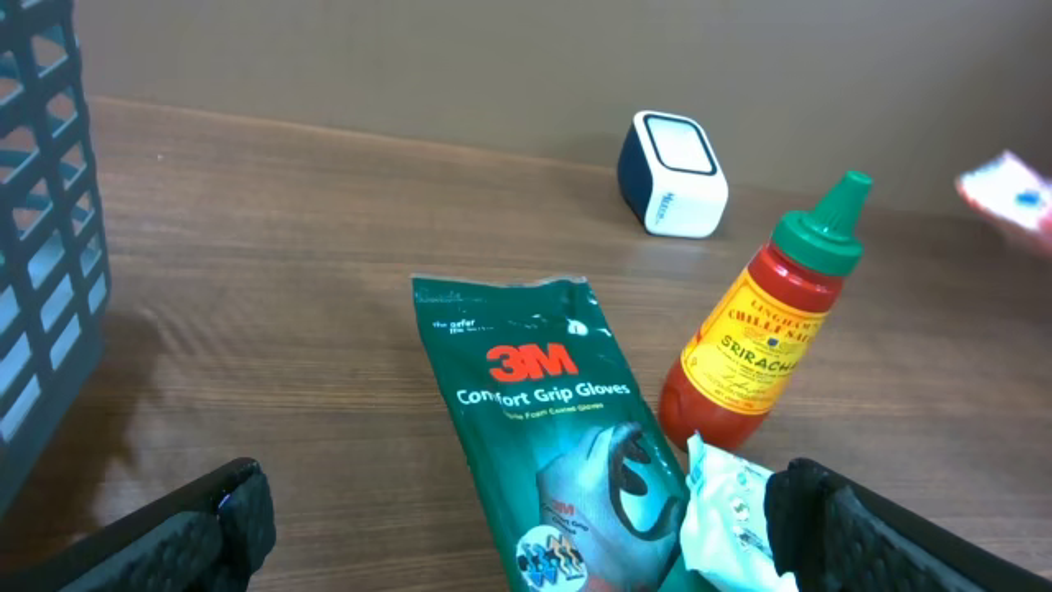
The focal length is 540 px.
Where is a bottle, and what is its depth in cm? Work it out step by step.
Pixel: (747, 347)
Edges: (678, 446), (870, 183)
Span in pixels = sqrt((870 - 678)**2 + (446 - 183)**2) = 326 px
True span ~ 18.1 cm
Distance from the camera = focal length * true span / span in pixels = 540 * 18.1 / 326 = 30.0 cm
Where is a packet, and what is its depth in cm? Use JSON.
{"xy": [571, 461], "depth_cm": 28.2}
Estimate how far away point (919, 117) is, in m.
0.70
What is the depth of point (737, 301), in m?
0.30
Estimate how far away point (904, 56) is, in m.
0.65
